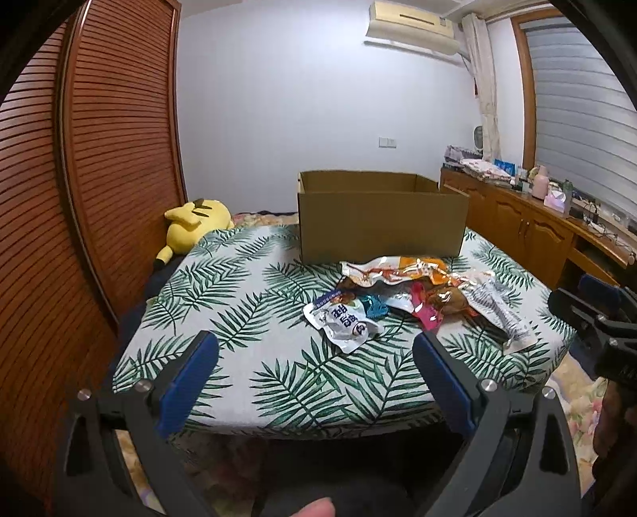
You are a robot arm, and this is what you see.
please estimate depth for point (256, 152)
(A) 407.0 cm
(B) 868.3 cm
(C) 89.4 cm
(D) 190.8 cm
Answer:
(D) 190.8 cm
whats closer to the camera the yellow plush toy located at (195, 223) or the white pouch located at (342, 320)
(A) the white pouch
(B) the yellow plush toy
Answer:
(A) the white pouch
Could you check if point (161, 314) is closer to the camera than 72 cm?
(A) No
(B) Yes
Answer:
(B) Yes
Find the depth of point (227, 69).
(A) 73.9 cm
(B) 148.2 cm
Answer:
(B) 148.2 cm
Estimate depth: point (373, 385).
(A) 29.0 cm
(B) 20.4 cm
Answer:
(B) 20.4 cm
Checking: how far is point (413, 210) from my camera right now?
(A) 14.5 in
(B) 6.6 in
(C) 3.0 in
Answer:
(A) 14.5 in
